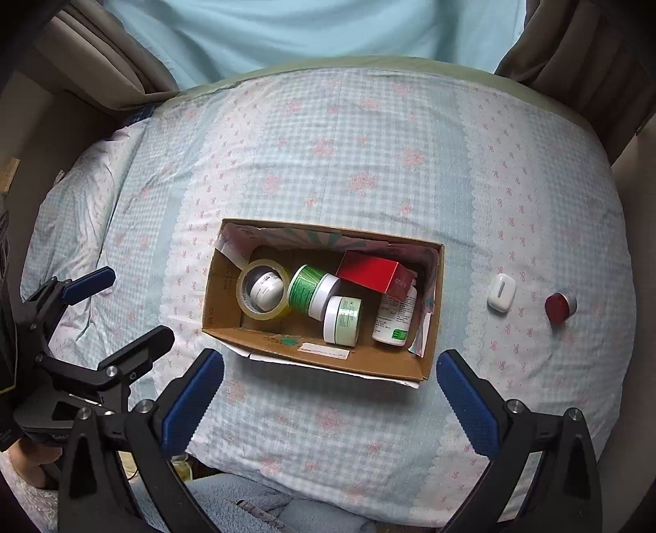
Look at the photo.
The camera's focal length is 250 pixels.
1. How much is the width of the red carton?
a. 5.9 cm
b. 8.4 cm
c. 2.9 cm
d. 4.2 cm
d.
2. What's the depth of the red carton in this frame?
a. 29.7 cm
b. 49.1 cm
a.
